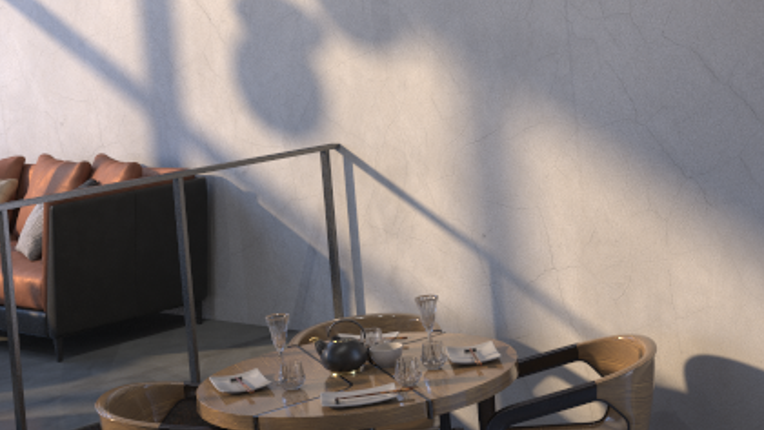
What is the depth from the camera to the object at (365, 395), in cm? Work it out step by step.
Edge pixels: (320, 400), (411, 389)
Real size parallel to the image plane ≈ 29.1 cm
Size in the image = √((411 - 320)² + (400 - 389)²) = 92 px
Focal length ≈ 1610 px
Distance from the camera = focal length · real size / size in the image = 1610 · 29.1 / 92 = 509.2 cm
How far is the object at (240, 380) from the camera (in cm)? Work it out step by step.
Edge pixels: (214, 386), (267, 378)
Real size parallel to the image plane ≈ 18.2 cm
Size in the image = √((267 - 214)² + (386 - 378)²) = 54 px
Distance from the camera = focal length · real size / size in the image = 1610 · 18.2 / 54 = 542.6 cm
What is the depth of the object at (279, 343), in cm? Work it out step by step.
Edge pixels: (279, 312), (279, 384)
Real size parallel to the image plane ≈ 24.4 cm
Size in the image = 384 - 312 = 72 px
Distance from the camera = focal length · real size / size in the image = 1610 · 24.4 / 72 = 545.6 cm
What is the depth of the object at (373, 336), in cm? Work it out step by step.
Edge pixels: (345, 340), (413, 334)
Real size parallel to the image plane ≈ 25.2 cm
Size in the image = √((413 - 345)² + (340 - 334)²) = 68 px
Distance from the camera = focal length · real size / size in the image = 1610 · 25.2 / 68 = 596.6 cm
